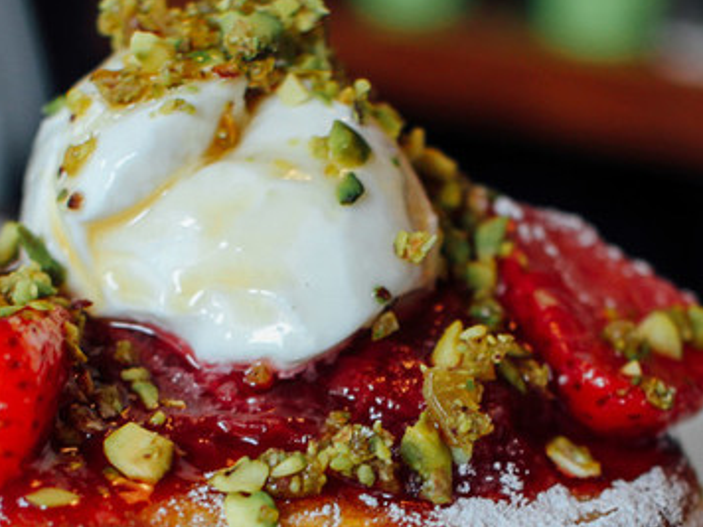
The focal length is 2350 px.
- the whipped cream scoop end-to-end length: 4.5 cm
